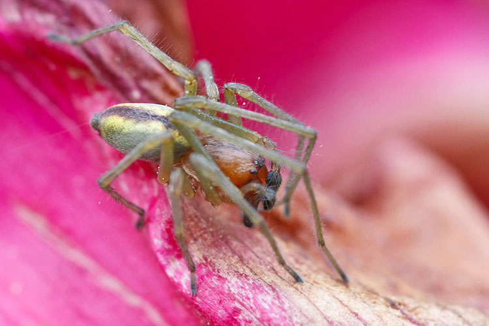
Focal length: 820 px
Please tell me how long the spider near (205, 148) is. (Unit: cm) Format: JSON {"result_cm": 1.5}
